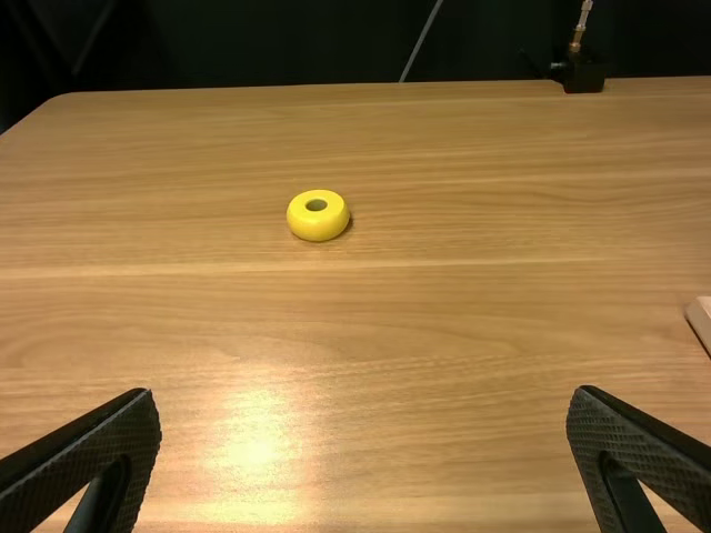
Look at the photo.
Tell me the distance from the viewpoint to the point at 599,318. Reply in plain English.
That's 271mm.
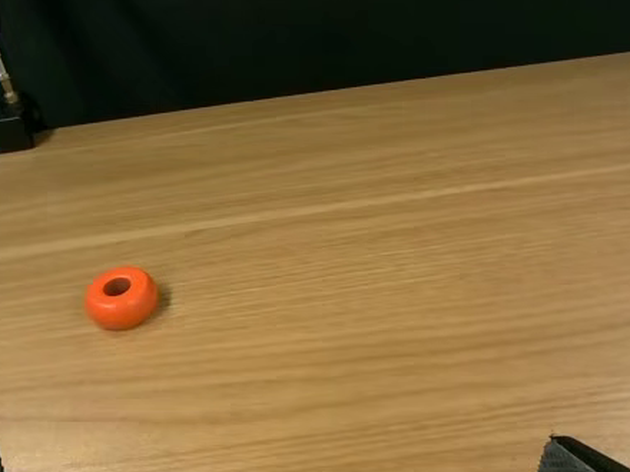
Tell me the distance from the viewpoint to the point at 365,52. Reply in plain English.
That's 694mm.
